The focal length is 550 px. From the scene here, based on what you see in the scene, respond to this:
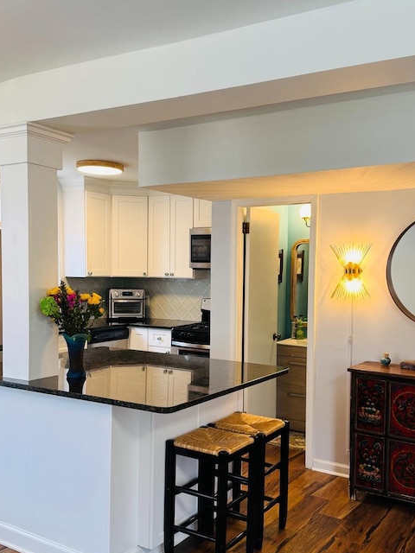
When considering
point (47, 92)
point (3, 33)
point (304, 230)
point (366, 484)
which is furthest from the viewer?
point (304, 230)

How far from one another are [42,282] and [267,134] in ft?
5.04

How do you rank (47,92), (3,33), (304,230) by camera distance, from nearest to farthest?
(3,33) → (47,92) → (304,230)

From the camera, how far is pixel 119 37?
2393 millimetres

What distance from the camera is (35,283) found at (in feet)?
9.84

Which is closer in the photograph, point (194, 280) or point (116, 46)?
point (116, 46)

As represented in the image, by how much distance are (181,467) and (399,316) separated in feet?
6.16

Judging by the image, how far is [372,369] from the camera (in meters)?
3.58

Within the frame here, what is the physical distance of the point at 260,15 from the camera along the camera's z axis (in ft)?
7.11

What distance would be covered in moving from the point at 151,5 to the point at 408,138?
145cm

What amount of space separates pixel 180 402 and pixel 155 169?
1.77m

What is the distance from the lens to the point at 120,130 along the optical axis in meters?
3.74

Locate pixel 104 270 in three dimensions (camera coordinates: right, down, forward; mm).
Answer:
(-1124, -68, 6036)

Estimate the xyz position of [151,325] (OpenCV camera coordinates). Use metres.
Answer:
(-0.60, 0.53, 5.94)

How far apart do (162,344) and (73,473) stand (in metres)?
3.16

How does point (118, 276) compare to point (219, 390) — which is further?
point (118, 276)

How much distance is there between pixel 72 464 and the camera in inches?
106

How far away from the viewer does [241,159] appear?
337cm

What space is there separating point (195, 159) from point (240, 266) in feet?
4.30

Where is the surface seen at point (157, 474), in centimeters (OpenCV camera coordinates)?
(-25, 100, 275)

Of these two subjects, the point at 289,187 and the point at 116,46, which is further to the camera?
the point at 289,187

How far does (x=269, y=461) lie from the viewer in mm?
4281

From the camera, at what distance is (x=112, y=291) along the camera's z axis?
6.25 meters
